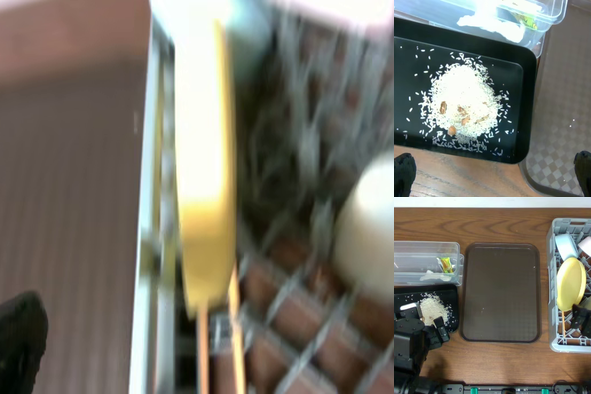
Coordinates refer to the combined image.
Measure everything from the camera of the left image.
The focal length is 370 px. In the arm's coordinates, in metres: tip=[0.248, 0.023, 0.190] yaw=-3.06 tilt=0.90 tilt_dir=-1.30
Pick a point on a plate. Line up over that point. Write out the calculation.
Plate: pixel (202, 153)
Where the gripper would land: (287, 350)
Gap right in the image ≈ -0.012 m
Gap up in the image ≈ 0.062 m
Image right, in the arm's axes = (cos(yaw), sin(yaw)) = (cos(-3.06), sin(-3.06)) = (-0.997, -0.082)
Image up, in the arm's axes = (-sin(yaw), cos(yaw)) = (0.082, -0.997)
Move = gap right × image right + gap up × image up = -0.012 × (-0.997, -0.082) + 0.062 × (0.082, -0.997) = (0.017, -0.061) m
Target = tip + move = (0.248, 0.023) + (0.017, -0.061) = (0.265, -0.038) m
Distance to move = √(0.017² + (-0.061)²) = 0.063 m
Lined up before moving (within 0.02 m)? 0.063 ≥ 0.02, so no
